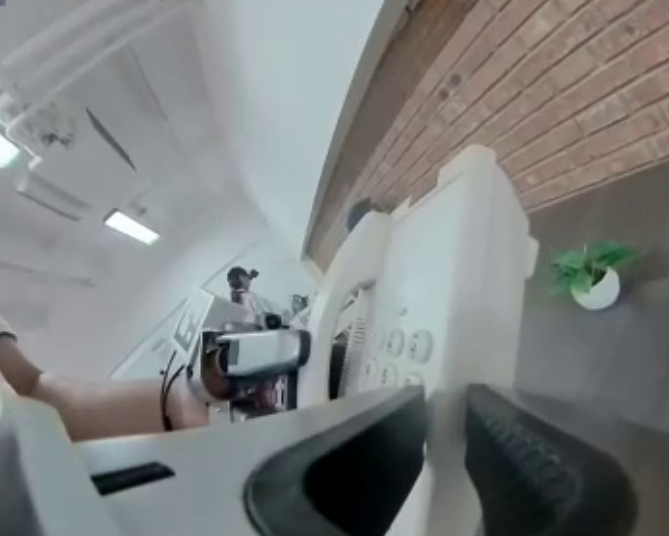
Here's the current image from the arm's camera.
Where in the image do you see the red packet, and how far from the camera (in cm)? The camera can't see the red packet from here.
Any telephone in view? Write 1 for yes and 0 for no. 1
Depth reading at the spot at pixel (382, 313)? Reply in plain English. About 15.7 centimeters from the camera.
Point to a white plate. I don't see the white plate anywhere in the frame.
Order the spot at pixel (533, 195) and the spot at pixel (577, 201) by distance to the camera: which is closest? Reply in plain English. The spot at pixel (577, 201) is closer to the camera.
